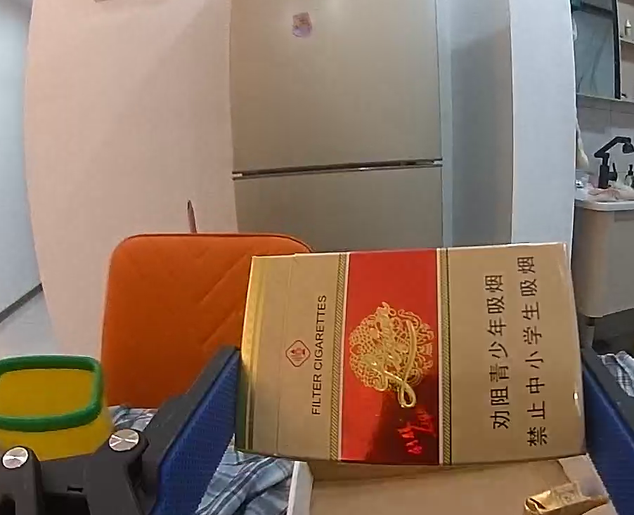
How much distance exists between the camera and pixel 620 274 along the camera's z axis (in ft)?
4.12

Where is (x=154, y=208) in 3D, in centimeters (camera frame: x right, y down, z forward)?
(-59.9, -16.8, 149.2)

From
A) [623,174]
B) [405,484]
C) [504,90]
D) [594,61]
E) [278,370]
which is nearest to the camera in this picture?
[278,370]

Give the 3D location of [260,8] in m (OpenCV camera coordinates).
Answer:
(-0.159, -0.581, 0.903)

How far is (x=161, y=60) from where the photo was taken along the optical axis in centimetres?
136.2

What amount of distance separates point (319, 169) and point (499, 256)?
94.0cm

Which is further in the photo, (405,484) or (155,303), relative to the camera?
(155,303)

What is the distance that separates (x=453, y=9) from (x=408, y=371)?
5.482 ft

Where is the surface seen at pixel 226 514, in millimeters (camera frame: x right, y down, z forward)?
(-82, 204, 298)

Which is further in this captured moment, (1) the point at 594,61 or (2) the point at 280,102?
(1) the point at 594,61

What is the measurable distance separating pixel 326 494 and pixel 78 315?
1.57 metres

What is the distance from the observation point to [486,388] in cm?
8.9

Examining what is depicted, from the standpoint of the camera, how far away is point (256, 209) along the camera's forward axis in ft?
3.37

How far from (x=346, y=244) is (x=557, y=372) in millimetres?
984

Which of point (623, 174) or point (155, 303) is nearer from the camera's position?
point (155, 303)

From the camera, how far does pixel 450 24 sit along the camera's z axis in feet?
4.66

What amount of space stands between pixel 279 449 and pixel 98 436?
34.1 centimetres

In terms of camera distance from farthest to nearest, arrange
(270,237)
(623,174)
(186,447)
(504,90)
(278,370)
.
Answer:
(623,174)
(504,90)
(270,237)
(278,370)
(186,447)

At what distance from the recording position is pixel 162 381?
0.59 m

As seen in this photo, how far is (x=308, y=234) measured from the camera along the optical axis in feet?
3.45

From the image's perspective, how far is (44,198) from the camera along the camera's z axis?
1440 mm

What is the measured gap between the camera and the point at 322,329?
109mm

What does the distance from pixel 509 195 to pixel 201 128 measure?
1050 millimetres
